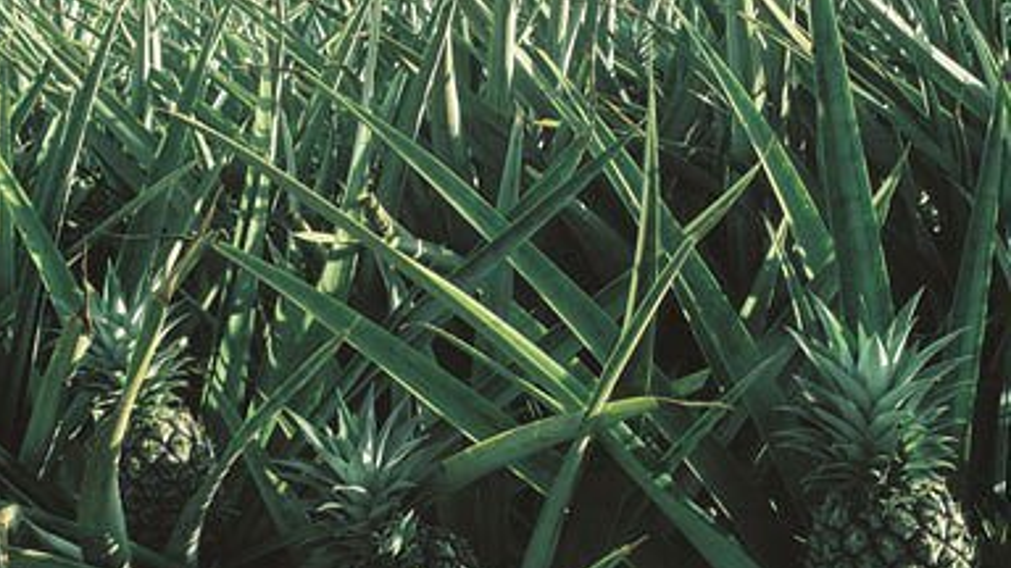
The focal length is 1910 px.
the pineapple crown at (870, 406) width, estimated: 12cm
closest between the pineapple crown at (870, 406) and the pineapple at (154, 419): the pineapple crown
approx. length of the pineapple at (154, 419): 25cm
